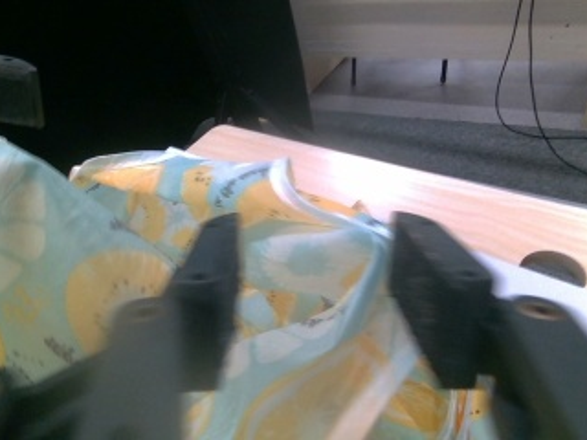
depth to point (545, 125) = 1.37 m
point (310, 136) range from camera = 1.58 m
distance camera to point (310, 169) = 0.54 m
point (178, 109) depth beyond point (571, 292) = 0.94 m
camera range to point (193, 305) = 0.07 m
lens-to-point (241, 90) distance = 1.38 m
